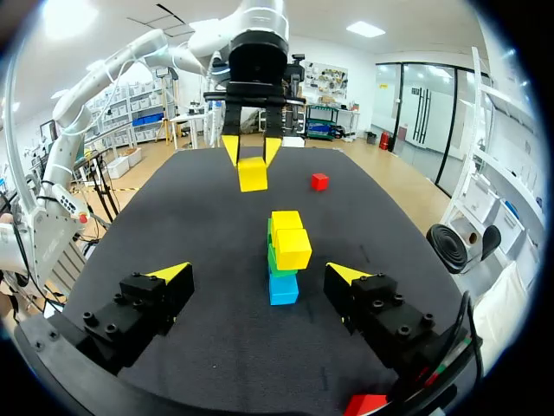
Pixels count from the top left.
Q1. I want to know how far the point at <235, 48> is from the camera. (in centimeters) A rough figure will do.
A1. 14

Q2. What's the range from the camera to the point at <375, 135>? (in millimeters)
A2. 3797

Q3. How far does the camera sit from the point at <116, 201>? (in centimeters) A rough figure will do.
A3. 166

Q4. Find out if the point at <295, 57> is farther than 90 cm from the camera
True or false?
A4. true

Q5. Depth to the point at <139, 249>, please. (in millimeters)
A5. 253

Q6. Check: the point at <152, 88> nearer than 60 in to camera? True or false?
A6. false

